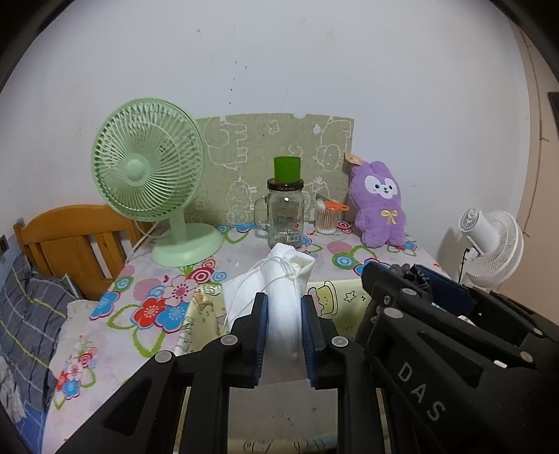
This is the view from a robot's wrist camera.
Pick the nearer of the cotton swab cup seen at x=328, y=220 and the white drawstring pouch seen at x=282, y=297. Between the cotton swab cup seen at x=328, y=220 and the white drawstring pouch seen at x=282, y=297, the one closer to the camera is the white drawstring pouch.
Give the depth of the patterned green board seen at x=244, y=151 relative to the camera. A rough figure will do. Measured from the camera, the patterned green board seen at x=244, y=151 is 48 cm away.
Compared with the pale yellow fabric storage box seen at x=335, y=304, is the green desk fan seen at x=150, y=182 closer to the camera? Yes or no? No
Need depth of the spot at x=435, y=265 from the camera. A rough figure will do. The z-distance from the camera to the spot at x=435, y=265 is 39 cm.
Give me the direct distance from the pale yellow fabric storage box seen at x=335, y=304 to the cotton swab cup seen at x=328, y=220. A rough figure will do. The Euclidean distance from the pale yellow fabric storage box seen at x=335, y=304 to the cotton swab cup seen at x=328, y=220 measures 30 cm.
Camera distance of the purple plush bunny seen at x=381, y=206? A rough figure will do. The z-distance from the camera to the purple plush bunny seen at x=381, y=206 is 44 cm.
